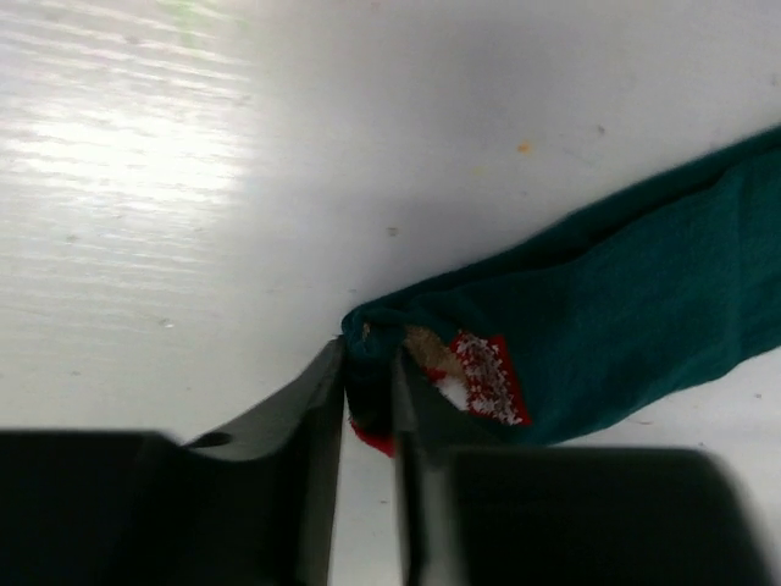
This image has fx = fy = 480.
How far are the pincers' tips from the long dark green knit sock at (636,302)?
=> About 0.088 m straight-line.
